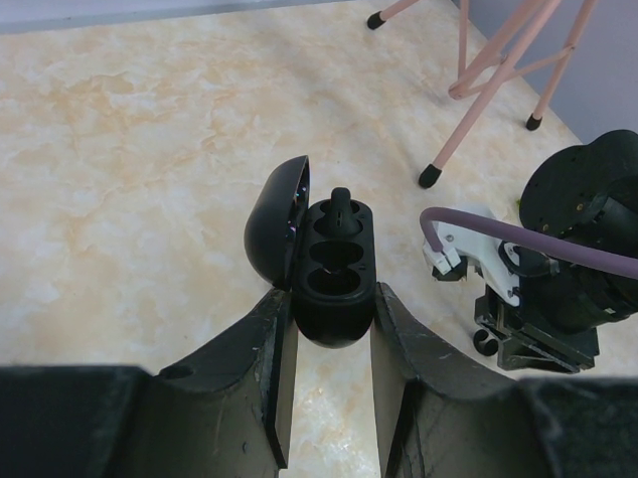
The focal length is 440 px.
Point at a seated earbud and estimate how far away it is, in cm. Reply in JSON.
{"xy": [339, 208], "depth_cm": 14.1}
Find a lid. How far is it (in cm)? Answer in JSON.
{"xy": [273, 231], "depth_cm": 11.7}
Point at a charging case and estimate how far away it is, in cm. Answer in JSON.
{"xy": [333, 259], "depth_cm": 13.4}
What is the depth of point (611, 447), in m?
0.030
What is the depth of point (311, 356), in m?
0.364
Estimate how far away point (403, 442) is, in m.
0.070
